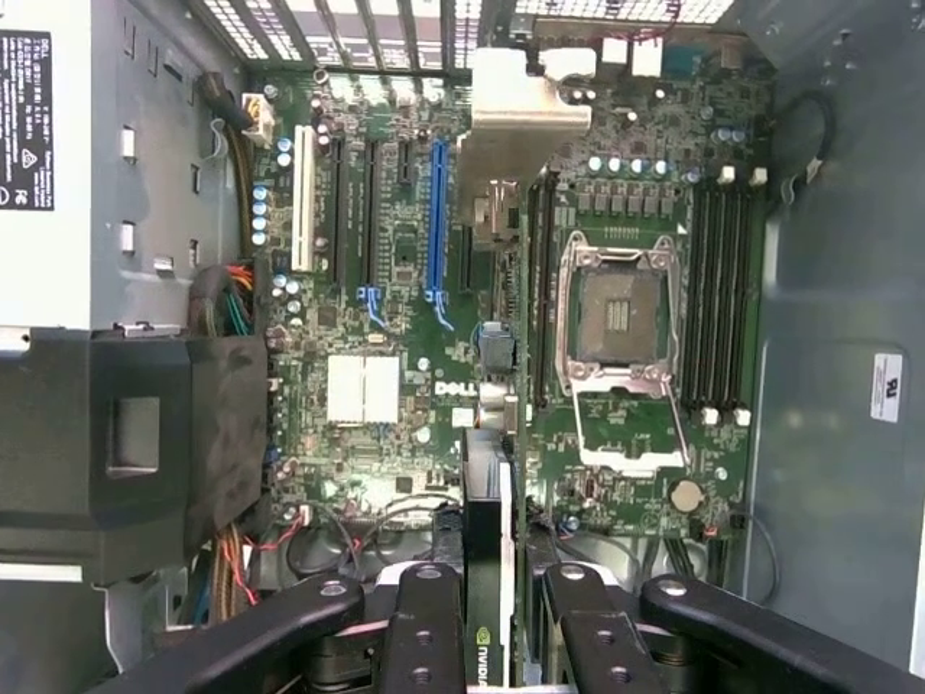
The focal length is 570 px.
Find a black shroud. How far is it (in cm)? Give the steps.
Position in the image: (132, 435)
Endpoints: (133, 339), (133, 576)
Size in the image = 576 - 339 = 237 px
Physical size ≈ 9.7 cm
Distance = focal length * physical size / size in the image = 570 * 9.7 / 237 = 23.3 cm
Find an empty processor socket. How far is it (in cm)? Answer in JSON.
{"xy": [622, 326], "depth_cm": 35.7}
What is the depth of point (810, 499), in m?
0.301
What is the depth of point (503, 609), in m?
0.125
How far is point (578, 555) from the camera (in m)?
0.354
